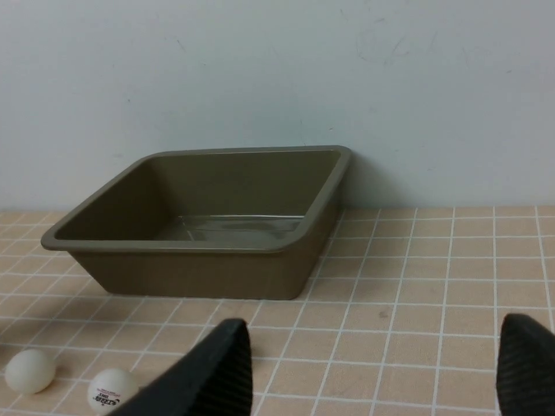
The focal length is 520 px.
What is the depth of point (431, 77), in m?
0.595
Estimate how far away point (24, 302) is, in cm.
63.3
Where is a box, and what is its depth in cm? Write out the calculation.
Pixel: (194, 274)
Endpoints: (49, 229), (336, 222)
Size in pixels = √((336 - 49)² + (229 - 222)²) = 287 px
Real size ≈ 32.5 cm
Depth = focal length · real size / size in pixels = 520 · 32.5 / 287 = 58.9 cm
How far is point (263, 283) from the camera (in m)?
0.543
